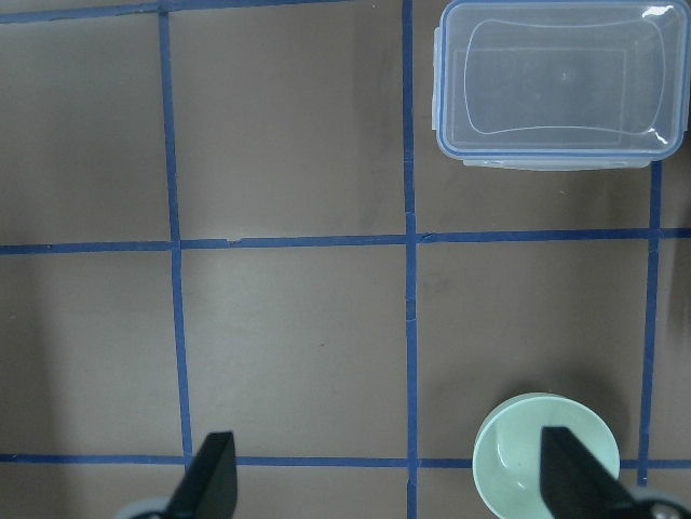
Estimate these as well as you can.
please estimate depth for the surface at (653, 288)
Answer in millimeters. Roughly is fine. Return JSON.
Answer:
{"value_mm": 497}
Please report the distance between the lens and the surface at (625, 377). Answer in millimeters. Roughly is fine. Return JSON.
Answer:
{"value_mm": 509}
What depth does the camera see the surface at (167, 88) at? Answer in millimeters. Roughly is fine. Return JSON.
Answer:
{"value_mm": 511}
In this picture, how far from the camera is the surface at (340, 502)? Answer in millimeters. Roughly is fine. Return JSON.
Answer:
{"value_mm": 547}
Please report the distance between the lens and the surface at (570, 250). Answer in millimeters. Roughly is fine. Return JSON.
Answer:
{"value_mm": 499}
